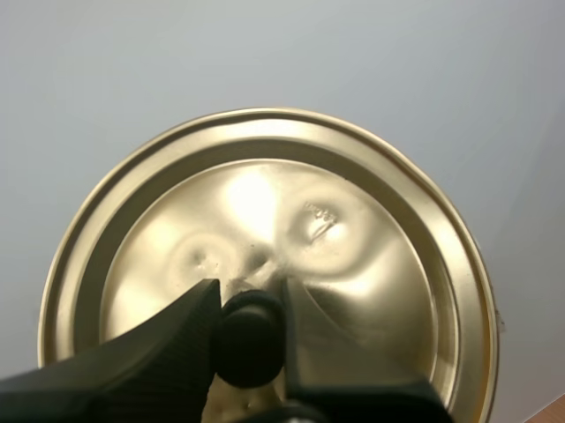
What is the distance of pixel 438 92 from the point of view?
0.38 m

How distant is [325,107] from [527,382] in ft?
1.66

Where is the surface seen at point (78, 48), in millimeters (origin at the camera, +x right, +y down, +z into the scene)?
(-219, -170, 353)

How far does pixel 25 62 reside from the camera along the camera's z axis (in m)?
0.35

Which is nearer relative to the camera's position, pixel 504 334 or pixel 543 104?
pixel 543 104

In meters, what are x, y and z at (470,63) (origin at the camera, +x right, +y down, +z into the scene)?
(0.200, -0.162, 0.374)

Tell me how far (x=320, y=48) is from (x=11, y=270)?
0.42 meters

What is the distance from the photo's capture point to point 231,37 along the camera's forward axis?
36.2cm

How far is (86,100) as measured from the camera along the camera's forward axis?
0.36 meters

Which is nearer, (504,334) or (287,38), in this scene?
(287,38)

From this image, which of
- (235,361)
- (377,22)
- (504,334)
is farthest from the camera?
(504,334)

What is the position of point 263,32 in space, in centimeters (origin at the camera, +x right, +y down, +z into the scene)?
(-2.7, -19.0, 36.3)

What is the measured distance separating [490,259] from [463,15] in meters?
0.29

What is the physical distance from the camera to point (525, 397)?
1.688 feet

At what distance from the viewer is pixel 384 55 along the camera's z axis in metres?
0.37

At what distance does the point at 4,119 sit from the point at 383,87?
15.99 inches

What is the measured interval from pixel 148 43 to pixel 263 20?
0.404ft

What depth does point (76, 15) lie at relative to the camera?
0.35 meters

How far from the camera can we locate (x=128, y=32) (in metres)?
0.35

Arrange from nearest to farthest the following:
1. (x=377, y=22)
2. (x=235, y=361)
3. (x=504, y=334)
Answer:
(x=235, y=361) < (x=377, y=22) < (x=504, y=334)

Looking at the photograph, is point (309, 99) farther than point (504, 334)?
No

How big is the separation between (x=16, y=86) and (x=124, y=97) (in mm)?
109

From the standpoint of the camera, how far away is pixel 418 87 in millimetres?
374
